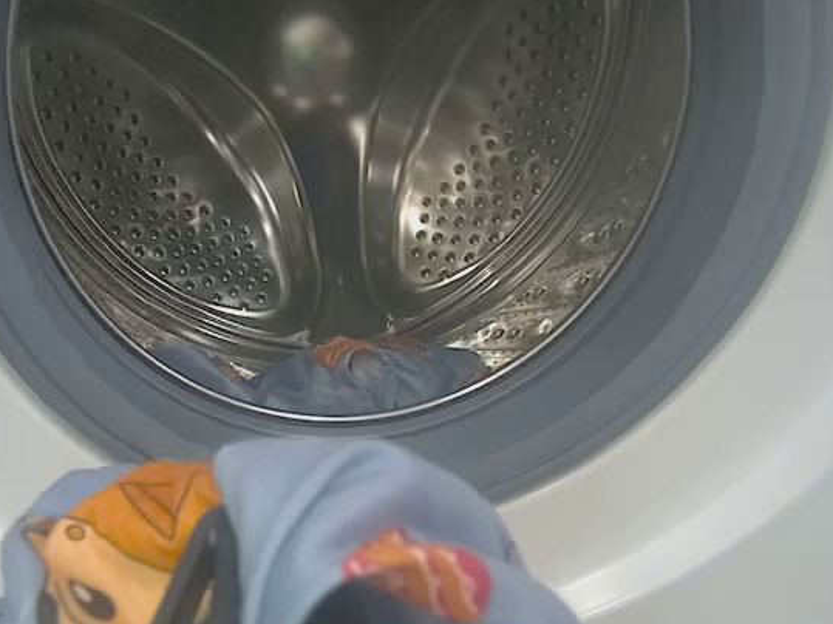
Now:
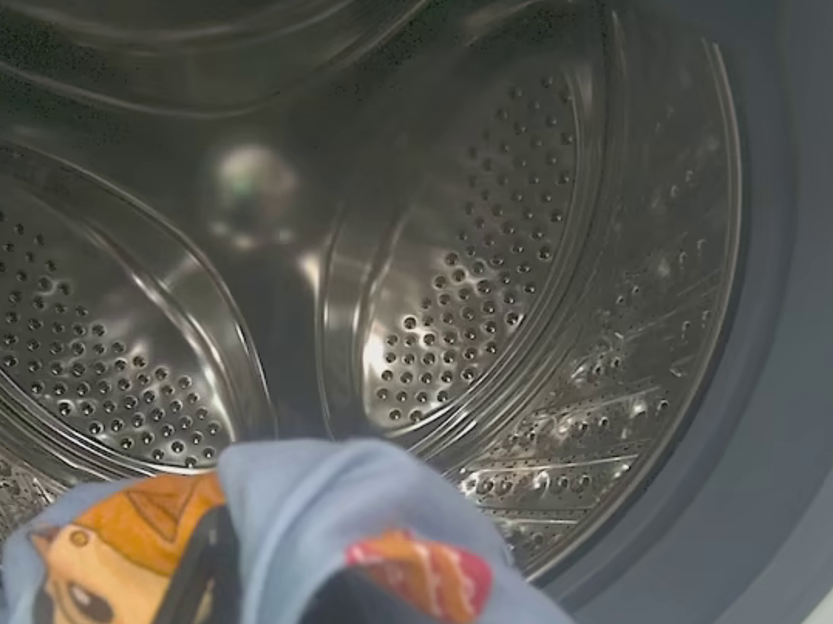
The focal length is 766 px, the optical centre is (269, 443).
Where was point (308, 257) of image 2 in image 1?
[357, 119]
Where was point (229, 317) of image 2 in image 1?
[287, 174]
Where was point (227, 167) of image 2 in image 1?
[292, 34]
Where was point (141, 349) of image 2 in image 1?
[208, 200]
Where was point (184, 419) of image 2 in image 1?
[241, 266]
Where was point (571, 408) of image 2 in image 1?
[578, 266]
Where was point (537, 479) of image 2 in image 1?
[541, 326]
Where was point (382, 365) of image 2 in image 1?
[417, 225]
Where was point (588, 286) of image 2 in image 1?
[604, 158]
